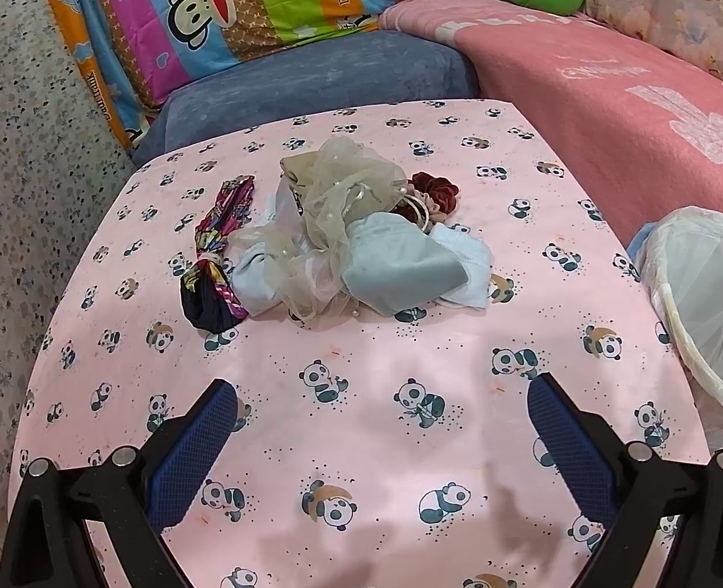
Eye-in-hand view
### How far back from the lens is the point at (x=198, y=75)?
79.4 centimeters

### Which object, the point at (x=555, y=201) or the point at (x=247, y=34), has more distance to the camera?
the point at (x=247, y=34)

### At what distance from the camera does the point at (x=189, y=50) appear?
71.6 centimeters

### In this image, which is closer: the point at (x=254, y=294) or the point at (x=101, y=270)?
the point at (x=254, y=294)

